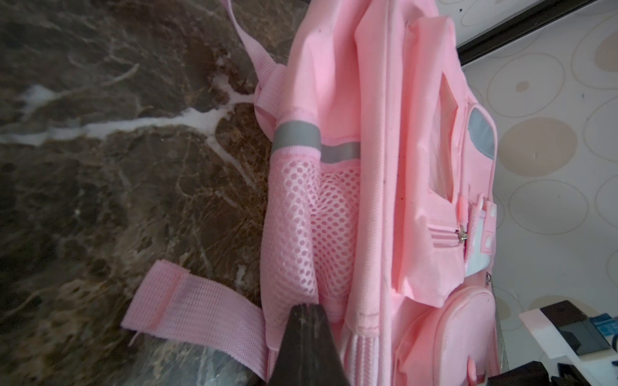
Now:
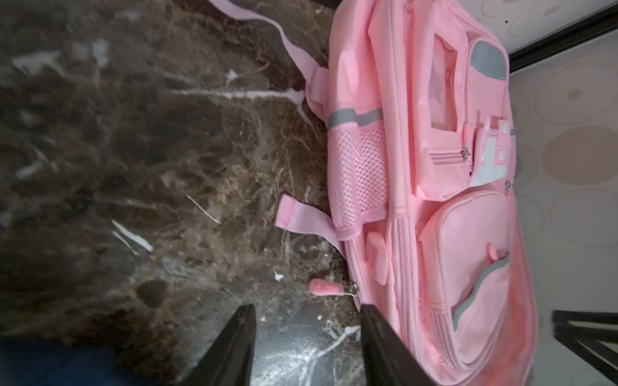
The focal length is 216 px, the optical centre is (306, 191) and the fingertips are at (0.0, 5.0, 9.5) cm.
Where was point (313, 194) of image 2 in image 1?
[249, 279]
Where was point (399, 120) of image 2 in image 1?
[384, 164]
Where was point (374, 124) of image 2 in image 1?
[345, 163]
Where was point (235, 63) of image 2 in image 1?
[51, 69]
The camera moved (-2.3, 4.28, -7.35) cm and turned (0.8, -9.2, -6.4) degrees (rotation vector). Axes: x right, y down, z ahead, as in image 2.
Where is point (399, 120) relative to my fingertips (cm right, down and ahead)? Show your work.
In image 1: (384, 164)
Lens distortion: small
With the camera's turn undone = (384, 164) rotated by (-0.8, 9.2, 6.4) degrees = (428, 177)
Shift in y = 177 − 120 = 57 px
Pixels from centre = 177 − 191 = -14 px
Depth = (focal length × move down − pixels from centre × move ahead) ÷ shift = (216 × 4.28 − (-14) × (-7.35)) ÷ 57 = (924.48 − 102.9) ÷ 57 = 821.58 ÷ 57 = 14.4 cm
Right of the camera ≈ 6.2 cm
Down from the camera ≈ -4.5 cm
From the fingertips = (right, down, depth) − fingertips = (6.2, -4.5, 14.4) − (0.0, 5.0, 9.5) = (6.2, -9.5, 4.9) cm
Would closing now pinch that exact spot? no
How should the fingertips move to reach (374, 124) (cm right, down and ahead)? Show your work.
In image 1: (345, 163)
Lens distortion: small
With the camera's turn undone = (345, 163) rotated by (-0.8, 9.2, 6.4) degrees = (385, 172)
Shift in y = 172 − 124 = 48 px
Pixels from centre = 172 − 191 = -19 px
Depth = (focal length × move down − pixels from centre × move ahead) ÷ shift = (216 × 4.28 − (-19) × (-7.35)) ÷ 48 = (924.48 − 139.65) ÷ 48 = 784.83 ÷ 48 = 16.4 cm
Right of the camera ≈ 5.1 cm
Down from the camera ≈ -4.7 cm
From the fingertips = (right, down, depth) − fingertips = (5.1, -4.7, 16.4) − (0.0, 5.0, 9.5) = (5.1, -9.7, 6.9) cm
Would closing now pinch that exact spot? no
